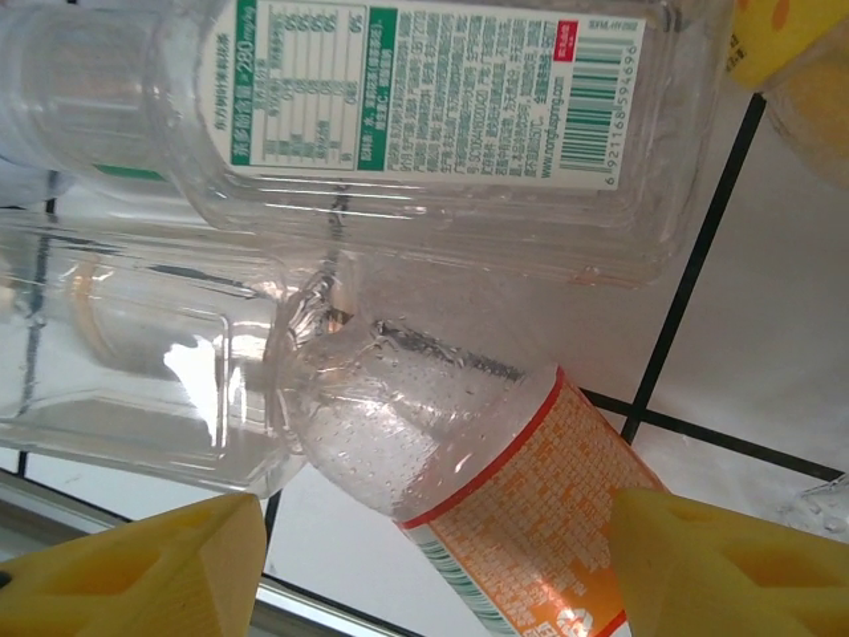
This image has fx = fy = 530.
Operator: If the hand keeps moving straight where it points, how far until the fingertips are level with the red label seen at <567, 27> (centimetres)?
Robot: 2.5 cm
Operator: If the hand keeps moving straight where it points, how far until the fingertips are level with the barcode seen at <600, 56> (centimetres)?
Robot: 2.3 cm
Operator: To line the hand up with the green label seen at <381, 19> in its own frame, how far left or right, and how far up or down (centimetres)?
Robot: 0.9 cm to the left, 7.9 cm up
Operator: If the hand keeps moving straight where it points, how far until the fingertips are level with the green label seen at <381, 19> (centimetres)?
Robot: 3.3 cm
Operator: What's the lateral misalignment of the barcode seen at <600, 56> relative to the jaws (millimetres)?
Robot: 25 mm to the right
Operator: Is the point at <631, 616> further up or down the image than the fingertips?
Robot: down
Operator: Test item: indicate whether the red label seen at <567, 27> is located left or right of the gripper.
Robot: right
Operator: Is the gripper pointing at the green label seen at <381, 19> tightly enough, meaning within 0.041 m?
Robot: no
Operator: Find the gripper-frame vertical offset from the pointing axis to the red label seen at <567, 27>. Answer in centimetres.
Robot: 7.8 cm up
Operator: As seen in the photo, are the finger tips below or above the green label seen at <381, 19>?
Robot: below
